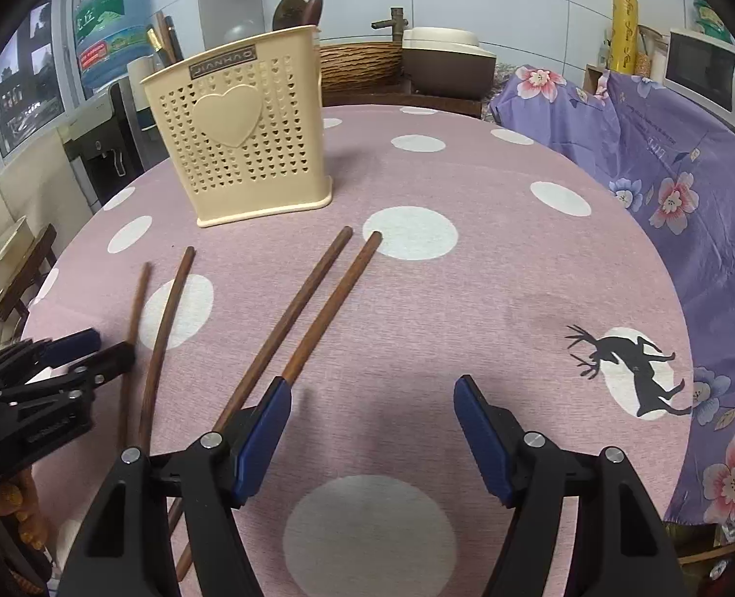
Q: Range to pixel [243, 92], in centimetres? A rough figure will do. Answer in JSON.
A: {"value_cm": 16}
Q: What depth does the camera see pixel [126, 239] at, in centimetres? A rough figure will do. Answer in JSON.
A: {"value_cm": 26}
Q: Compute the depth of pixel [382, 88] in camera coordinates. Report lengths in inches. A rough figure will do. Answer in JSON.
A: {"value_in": 26}
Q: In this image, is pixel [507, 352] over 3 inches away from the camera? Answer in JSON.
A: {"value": true}
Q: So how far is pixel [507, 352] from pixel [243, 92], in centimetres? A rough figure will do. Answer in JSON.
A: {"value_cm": 24}
